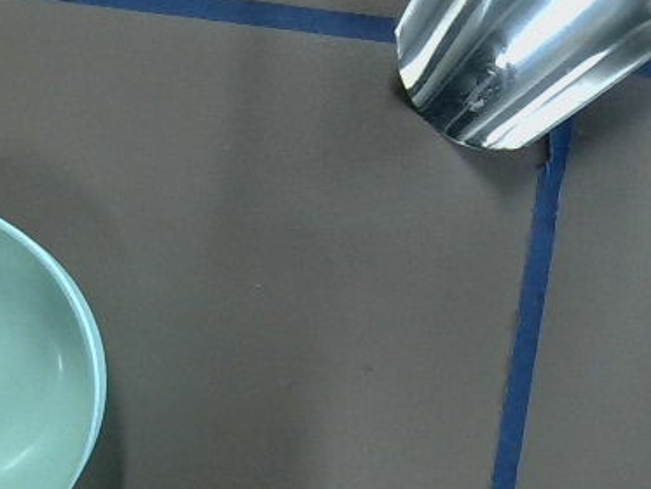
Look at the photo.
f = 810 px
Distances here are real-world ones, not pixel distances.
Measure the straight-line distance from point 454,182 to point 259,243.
Roughly 0.085 m

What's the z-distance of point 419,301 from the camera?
Roughly 0.333 m

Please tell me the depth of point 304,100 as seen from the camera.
Roughly 0.339 m

